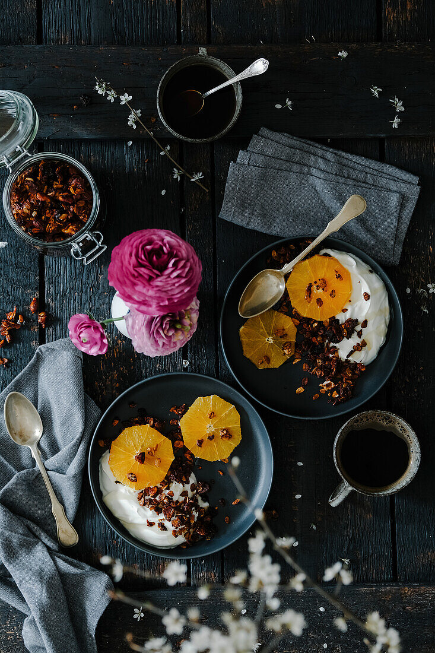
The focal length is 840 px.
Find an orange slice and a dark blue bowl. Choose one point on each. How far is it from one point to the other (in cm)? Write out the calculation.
Orange slice: at (211, 428), depth ≈ 97.7 cm
Dark blue bowl: at (221, 485), depth ≈ 99.9 cm
Difference in the image plane ≈ 7.3 cm
Depth difference = 99.9 - 97.7 = 2.2 cm
Straight-line distance = sqrt(difference in the image plane^2 + depth difference^2) = sqrt(7.3^2 + 2.2^2) = 7.6 cm
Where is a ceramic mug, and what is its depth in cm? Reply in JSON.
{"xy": [377, 425], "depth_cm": 98.5}
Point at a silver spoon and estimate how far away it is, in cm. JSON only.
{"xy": [31, 438], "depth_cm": 97.6}
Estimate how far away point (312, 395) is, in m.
0.996
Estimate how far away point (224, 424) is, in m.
0.980
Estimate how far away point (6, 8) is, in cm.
99.9
